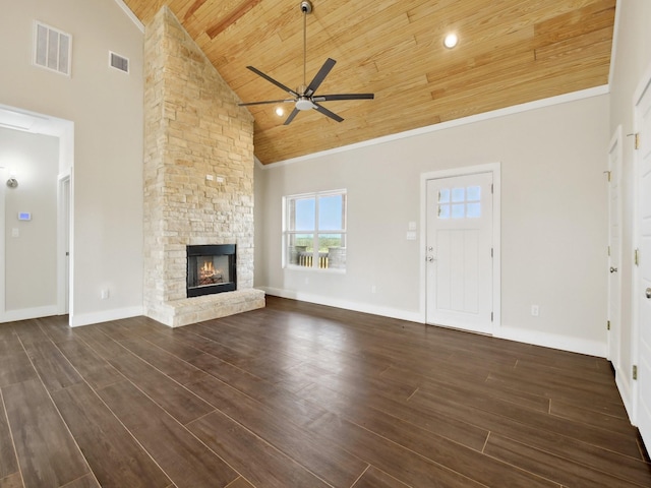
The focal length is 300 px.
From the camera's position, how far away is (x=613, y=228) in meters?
2.87

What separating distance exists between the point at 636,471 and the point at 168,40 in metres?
6.44

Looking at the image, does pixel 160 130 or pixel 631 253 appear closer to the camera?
pixel 631 253

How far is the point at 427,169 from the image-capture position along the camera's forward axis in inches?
173

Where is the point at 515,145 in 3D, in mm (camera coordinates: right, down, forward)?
(2314, -1197, 3678)

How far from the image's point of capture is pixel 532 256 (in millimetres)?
3586

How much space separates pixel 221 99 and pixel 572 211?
5268 millimetres

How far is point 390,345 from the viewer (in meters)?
3.54

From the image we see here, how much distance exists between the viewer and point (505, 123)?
374 cm

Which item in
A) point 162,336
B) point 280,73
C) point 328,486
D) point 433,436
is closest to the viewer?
point 328,486

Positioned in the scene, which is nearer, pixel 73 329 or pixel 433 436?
pixel 433 436

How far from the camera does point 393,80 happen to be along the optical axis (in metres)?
3.91

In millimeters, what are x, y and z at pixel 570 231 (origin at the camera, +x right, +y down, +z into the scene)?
(2719, -141, 3352)

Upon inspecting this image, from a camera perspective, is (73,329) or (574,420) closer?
(574,420)

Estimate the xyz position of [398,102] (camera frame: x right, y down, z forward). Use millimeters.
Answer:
(1003, -1958, 4160)

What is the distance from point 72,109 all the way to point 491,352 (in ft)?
20.1

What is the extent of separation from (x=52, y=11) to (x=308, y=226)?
15.5 ft

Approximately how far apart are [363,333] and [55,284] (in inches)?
191

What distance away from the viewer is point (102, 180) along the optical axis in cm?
437

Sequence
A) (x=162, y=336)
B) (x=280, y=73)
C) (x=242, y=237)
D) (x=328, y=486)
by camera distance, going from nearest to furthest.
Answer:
1. (x=328, y=486)
2. (x=162, y=336)
3. (x=280, y=73)
4. (x=242, y=237)

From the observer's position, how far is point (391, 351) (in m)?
3.35

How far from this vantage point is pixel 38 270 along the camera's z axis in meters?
4.61

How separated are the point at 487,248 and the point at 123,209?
5250mm
